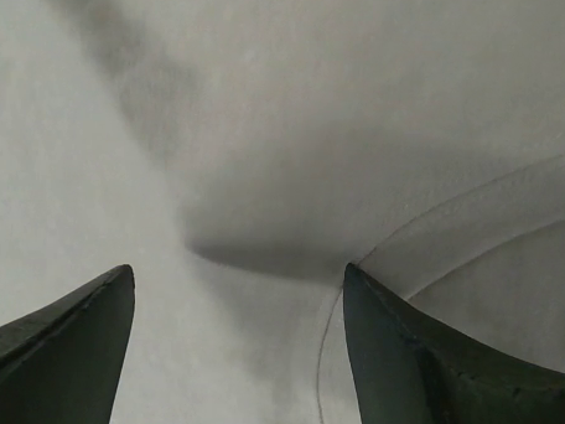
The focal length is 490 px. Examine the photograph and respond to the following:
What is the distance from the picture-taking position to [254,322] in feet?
0.581

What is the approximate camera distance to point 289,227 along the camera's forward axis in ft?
0.510

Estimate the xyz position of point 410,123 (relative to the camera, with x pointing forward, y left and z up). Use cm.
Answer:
(12.9, -3.3, 2.3)

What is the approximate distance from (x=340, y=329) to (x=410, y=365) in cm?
8.0

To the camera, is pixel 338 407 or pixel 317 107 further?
pixel 338 407

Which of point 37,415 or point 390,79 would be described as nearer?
point 37,415

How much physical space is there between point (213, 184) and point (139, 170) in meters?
0.030

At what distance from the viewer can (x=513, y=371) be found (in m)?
0.073

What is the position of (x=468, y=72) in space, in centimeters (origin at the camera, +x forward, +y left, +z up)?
(11.9, -4.4, 3.3)

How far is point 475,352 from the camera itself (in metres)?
0.084

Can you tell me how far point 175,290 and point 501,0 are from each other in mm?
140

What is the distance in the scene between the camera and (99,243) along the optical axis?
19.2 centimetres

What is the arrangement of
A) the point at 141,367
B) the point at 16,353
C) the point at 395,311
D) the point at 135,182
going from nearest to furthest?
the point at 16,353
the point at 395,311
the point at 135,182
the point at 141,367

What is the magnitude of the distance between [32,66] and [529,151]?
0.161m

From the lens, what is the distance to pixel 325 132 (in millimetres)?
138

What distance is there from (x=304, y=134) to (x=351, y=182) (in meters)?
0.019

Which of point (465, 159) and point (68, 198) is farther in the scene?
point (68, 198)

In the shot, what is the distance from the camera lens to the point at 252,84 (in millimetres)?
141

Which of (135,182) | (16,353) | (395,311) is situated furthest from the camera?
(135,182)

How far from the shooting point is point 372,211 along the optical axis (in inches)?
5.61

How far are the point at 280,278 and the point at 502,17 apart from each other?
0.322ft

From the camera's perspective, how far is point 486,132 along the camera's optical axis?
0.403 ft

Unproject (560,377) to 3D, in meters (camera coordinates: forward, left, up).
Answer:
(0.070, -0.039, -0.023)
